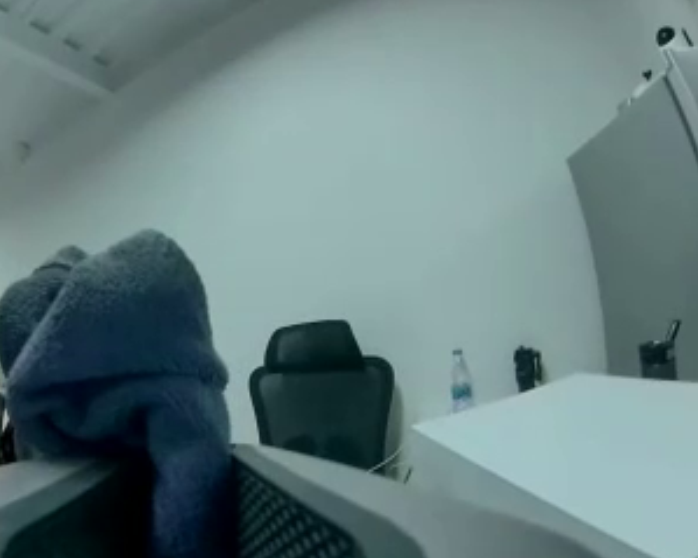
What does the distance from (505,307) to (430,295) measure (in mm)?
250

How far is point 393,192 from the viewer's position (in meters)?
1.33

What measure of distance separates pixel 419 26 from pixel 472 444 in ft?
4.94

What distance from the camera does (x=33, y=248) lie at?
178.4cm

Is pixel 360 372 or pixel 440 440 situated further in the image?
pixel 360 372

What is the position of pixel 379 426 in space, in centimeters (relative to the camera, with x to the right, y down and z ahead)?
(12.1, 48.6, 119.8)

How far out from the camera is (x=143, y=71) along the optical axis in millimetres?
1621

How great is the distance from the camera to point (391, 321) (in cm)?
131.8

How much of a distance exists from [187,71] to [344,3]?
0.86 m

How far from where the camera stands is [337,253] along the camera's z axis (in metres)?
1.36

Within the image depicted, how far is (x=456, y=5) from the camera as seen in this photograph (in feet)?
4.24

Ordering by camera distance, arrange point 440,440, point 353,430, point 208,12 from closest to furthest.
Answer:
point 440,440 → point 353,430 → point 208,12

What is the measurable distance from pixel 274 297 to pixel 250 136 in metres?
0.72

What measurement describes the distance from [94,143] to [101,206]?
454mm

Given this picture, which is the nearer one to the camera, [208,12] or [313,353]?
[313,353]

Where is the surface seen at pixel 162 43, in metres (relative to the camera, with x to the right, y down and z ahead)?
(-0.965, -1.413, 1.617)

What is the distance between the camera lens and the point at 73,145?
5.684ft

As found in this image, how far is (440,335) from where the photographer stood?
1282mm

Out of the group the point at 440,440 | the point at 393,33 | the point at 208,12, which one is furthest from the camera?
the point at 208,12

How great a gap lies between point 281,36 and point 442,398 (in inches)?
64.37

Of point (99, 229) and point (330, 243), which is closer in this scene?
point (330, 243)

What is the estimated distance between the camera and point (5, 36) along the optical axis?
0.94 m

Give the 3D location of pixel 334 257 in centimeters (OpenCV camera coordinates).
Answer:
(-5.0, -7.9, 136.4)
